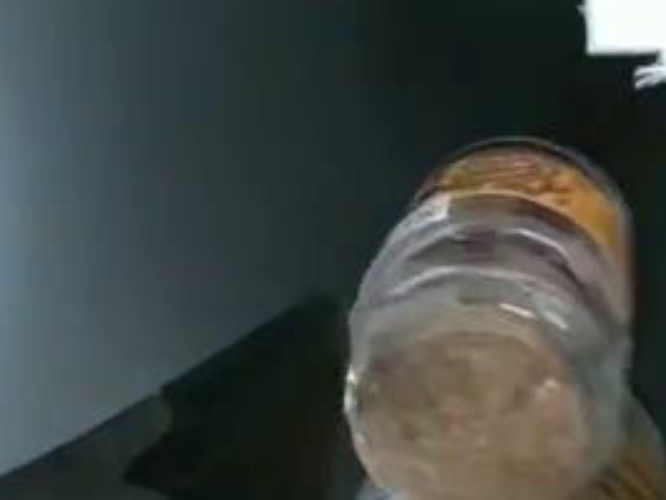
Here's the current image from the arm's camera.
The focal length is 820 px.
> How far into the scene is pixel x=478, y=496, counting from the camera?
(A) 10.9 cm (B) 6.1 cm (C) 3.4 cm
A
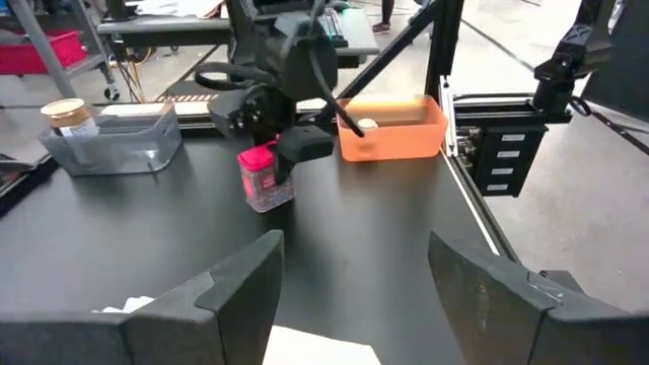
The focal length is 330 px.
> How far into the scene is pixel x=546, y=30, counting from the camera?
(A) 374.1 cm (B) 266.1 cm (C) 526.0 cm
A
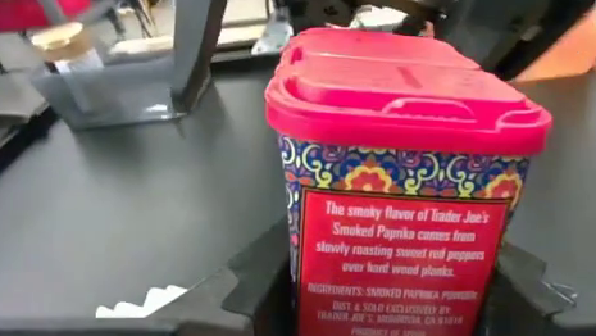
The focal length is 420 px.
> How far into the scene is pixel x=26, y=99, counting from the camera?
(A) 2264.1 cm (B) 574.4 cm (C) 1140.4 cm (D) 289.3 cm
D
